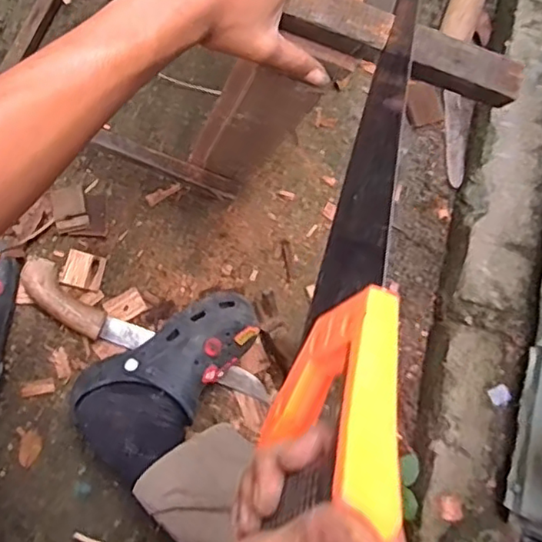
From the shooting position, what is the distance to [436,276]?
897mm

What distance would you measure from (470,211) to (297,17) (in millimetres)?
568

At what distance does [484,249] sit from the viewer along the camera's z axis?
2.815 feet

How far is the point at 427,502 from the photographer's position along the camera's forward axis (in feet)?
2.648

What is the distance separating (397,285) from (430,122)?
0.258 meters

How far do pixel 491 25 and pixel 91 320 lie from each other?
2.580ft

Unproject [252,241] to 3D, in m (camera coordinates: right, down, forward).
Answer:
(-0.035, -0.050, 0.843)

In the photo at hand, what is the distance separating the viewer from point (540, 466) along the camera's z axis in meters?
0.767

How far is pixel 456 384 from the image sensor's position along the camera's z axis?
83.3 centimetres

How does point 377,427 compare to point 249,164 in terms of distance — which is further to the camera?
point 249,164

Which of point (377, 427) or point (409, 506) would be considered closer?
point (377, 427)

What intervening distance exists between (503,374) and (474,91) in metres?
0.505

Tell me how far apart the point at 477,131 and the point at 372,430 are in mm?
756

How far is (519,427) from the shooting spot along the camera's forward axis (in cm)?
81.1

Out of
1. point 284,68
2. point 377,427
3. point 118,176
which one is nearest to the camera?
point 377,427

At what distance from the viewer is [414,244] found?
35.55 inches

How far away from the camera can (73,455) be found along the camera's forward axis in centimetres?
74.9

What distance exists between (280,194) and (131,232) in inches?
9.09

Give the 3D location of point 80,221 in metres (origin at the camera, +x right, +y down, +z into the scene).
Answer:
(-0.264, -0.069, 0.745)

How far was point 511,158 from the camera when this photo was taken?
2.870 feet

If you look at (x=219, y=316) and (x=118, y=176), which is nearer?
(x=219, y=316)

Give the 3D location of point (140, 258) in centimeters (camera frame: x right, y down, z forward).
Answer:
(-18.9, -2.0, 79.4)

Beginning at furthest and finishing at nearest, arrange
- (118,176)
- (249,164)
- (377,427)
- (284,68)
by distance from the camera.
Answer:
(118,176), (249,164), (284,68), (377,427)
